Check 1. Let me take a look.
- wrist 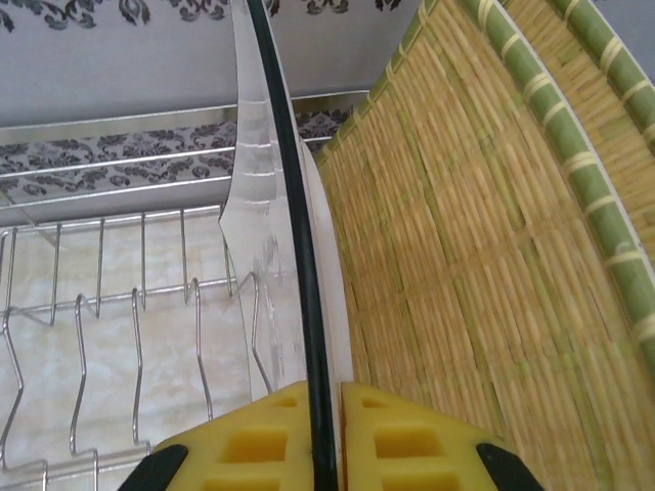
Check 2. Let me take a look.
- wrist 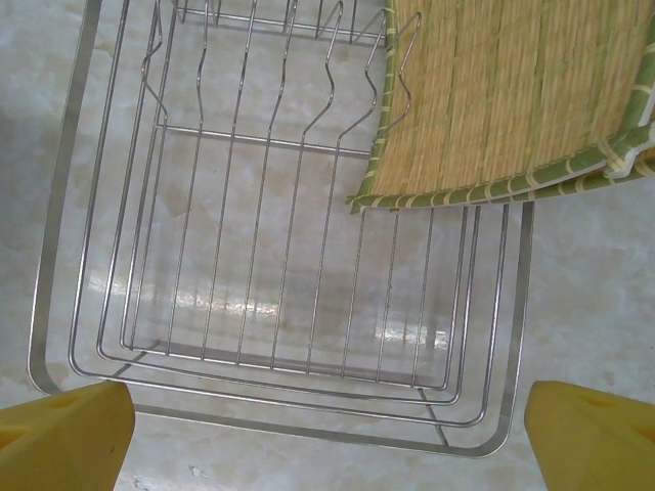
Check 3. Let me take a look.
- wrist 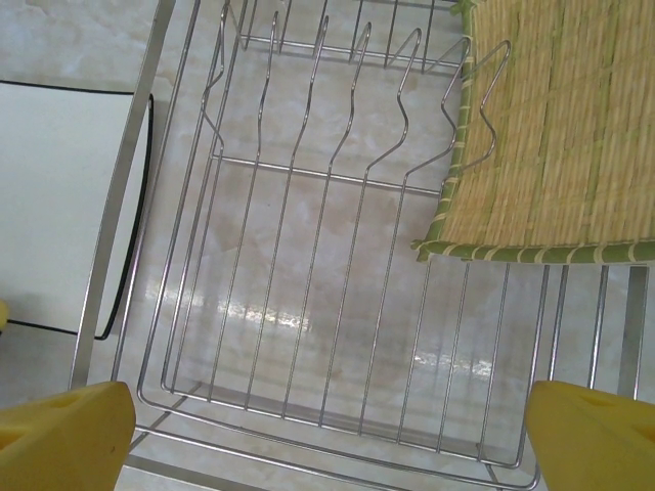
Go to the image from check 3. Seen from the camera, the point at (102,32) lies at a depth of 38.5 cm.
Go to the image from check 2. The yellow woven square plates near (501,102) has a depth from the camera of 23.7 cm.
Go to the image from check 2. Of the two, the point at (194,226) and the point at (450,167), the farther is the point at (194,226).
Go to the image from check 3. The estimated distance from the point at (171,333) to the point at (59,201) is 16.6 cm.
